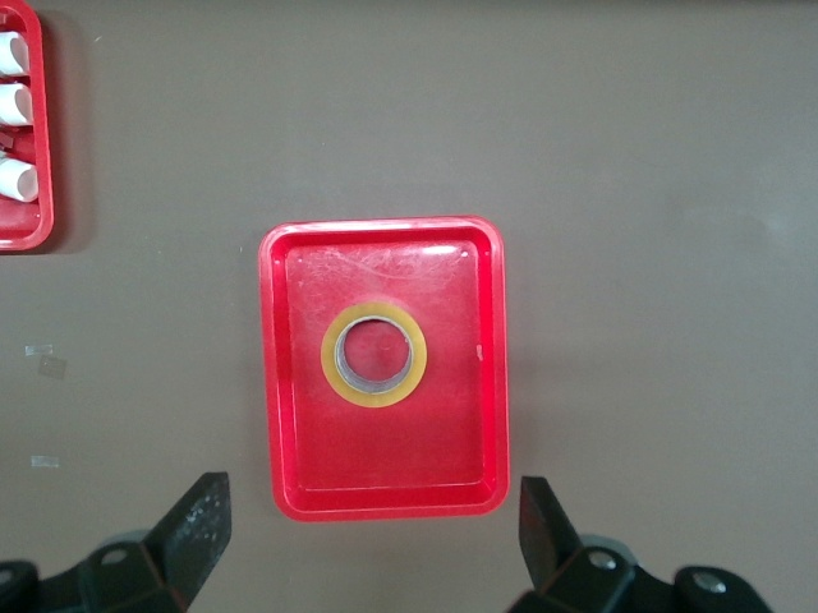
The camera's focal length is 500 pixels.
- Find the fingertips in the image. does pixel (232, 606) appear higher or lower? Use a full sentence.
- Pixel (232, 606) is lower in the image.
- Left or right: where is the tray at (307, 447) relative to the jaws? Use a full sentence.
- The side of the gripper that the tray at (307, 447) is on is the left.
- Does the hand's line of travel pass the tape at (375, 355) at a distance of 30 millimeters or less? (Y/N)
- N
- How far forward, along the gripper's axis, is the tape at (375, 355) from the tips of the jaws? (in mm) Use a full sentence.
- Depth-wise, along the approach, the tape at (375, 355) lies in front of the fingers by 405 millimeters.
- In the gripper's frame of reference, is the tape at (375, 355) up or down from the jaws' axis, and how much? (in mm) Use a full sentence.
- The up/down offset of the tape at (375, 355) from the tool axis, in the tool frame, is 42 millimeters down.
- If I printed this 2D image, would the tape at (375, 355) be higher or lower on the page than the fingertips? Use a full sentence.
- In the 2D image, the tape at (375, 355) appears higher than the fingertips.
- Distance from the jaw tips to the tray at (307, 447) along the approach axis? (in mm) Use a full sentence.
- In the gripper's forward direction, the gap from the tips to the tray at (307, 447) measures 398 millimeters.
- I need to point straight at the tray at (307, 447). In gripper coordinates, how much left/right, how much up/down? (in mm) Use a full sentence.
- The alignment correction needed for the tray at (307, 447) in the gripper's own frame is 108 millimeters to the left and 149 millimeters down.
